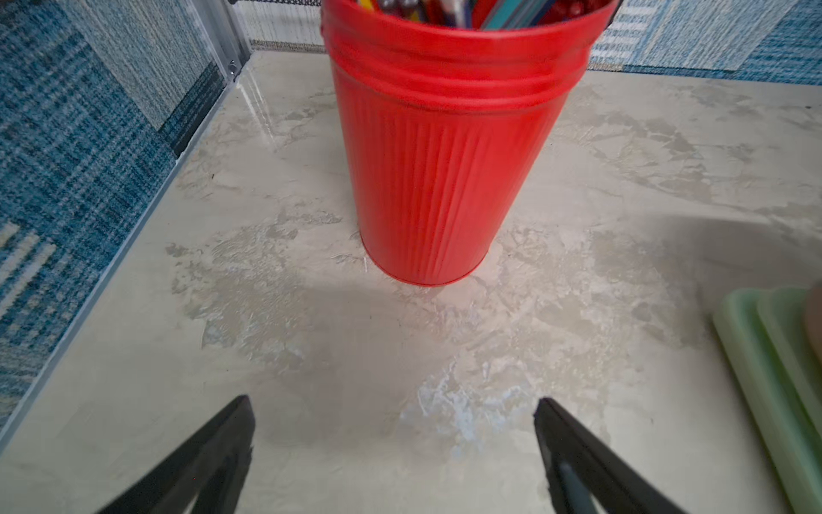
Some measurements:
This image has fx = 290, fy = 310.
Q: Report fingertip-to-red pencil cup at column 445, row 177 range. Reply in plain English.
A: The red pencil cup at column 445, row 177 sits 8.7 cm from the gripper's fingertips.
